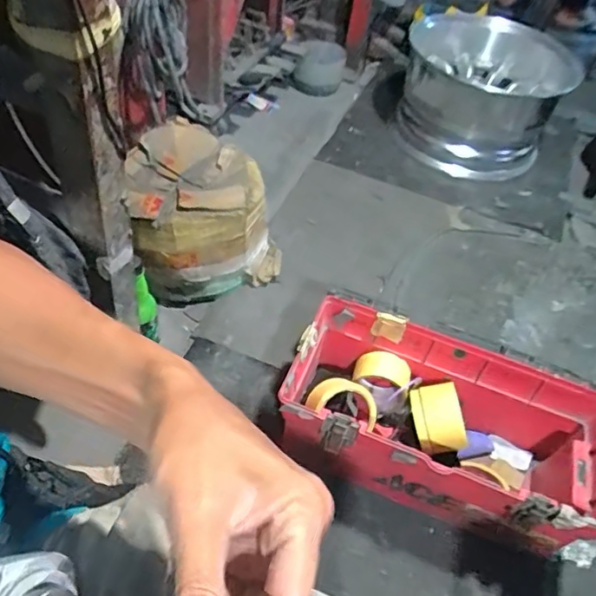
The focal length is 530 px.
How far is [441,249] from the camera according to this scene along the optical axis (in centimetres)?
114.0

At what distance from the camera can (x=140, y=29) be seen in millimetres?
918

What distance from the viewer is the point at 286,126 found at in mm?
1529

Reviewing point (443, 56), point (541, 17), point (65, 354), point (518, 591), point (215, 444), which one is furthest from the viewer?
point (541, 17)

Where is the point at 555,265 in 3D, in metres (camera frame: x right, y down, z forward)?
(0.541, -0.069, 1.130)

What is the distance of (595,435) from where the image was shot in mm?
718

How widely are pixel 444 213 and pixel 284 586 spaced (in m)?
1.11

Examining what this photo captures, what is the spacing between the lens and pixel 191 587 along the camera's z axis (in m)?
0.20

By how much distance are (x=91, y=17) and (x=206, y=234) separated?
0.42 m

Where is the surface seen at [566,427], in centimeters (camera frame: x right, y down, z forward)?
(38.7, 18.7, 77.0)

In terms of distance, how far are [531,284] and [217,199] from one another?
0.67m

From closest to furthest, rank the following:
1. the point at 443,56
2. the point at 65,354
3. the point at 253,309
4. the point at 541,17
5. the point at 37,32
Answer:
the point at 65,354 → the point at 37,32 → the point at 253,309 → the point at 443,56 → the point at 541,17

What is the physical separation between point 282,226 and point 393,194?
303 millimetres

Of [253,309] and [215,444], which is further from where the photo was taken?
[253,309]

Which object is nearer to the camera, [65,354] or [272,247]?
[65,354]

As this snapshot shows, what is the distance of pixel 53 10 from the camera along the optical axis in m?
0.43

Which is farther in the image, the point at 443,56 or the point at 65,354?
the point at 443,56

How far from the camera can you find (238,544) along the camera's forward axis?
0.25m

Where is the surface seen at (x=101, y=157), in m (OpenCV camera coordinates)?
(-0.200, -0.142, 0.533)

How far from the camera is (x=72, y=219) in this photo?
0.60 m

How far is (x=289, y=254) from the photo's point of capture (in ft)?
3.60

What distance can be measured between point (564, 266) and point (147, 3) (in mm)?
949

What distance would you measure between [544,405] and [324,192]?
27.05 inches
